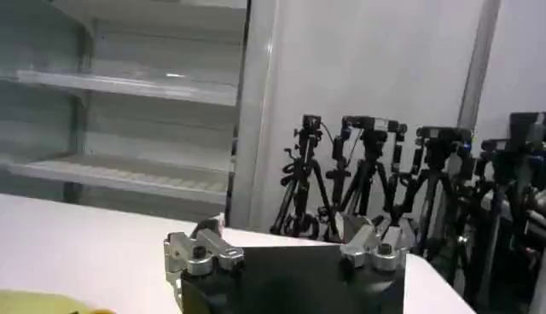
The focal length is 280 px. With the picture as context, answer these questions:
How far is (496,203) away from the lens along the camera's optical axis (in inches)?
41.51

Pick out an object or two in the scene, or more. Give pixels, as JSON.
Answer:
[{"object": "yellow-green shirt", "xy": [48, 303]}]

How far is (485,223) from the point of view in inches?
42.03

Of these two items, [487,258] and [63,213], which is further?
[487,258]

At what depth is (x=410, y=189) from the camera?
4.111 ft

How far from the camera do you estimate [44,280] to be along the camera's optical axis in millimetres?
348

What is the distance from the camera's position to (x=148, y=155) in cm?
143.5

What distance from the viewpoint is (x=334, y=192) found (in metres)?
1.13

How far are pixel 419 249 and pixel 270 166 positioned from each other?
2.631 ft

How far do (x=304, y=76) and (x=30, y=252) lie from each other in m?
1.36

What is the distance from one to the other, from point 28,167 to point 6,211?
72.2 centimetres

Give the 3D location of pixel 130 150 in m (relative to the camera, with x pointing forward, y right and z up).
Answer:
(1.438, -0.744, 0.061)

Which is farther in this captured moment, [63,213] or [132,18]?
[132,18]

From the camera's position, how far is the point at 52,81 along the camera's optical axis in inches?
41.45

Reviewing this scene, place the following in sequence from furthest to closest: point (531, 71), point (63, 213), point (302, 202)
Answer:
point (531, 71) → point (302, 202) → point (63, 213)

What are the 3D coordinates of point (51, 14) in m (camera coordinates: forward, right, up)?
(1.221, -0.981, 0.647)

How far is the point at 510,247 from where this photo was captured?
101.7 cm

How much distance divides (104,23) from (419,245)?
175.8 cm
